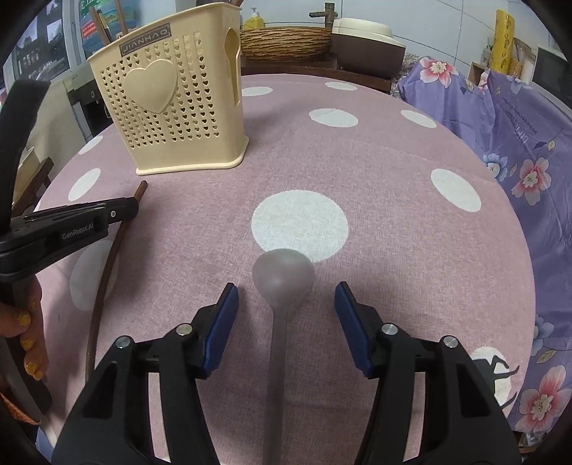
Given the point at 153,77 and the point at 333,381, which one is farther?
the point at 153,77

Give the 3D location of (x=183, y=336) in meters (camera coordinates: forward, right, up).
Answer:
(0.069, -0.039, -0.040)

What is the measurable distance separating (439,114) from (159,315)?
752 millimetres

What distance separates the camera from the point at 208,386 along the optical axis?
0.092 meters

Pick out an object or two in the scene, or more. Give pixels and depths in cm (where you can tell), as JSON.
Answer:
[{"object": "holder", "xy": [168, 107], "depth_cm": 14.9}, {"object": "woven basket", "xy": [286, 39]}, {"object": "grey metal spoon", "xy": [282, 272], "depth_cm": 13.2}, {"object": "rice cooker", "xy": [368, 43]}, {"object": "round table", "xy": [358, 172], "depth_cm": 19.8}]

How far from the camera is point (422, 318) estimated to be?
0.113 m

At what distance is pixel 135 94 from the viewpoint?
131 mm

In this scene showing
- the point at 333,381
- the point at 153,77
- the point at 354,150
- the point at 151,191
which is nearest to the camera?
the point at 333,381

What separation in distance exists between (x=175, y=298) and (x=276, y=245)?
77 mm

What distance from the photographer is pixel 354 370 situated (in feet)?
0.321

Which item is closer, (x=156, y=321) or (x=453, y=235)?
(x=156, y=321)

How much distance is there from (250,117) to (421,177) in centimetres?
23.7

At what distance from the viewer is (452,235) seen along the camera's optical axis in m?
0.151

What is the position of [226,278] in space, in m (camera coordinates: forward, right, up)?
(0.134, -0.038, -0.030)

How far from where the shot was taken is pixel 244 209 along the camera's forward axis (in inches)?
6.68

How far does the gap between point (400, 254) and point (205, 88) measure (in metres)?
0.195

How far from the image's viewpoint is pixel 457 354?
0.052m

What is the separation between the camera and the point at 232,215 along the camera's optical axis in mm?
167
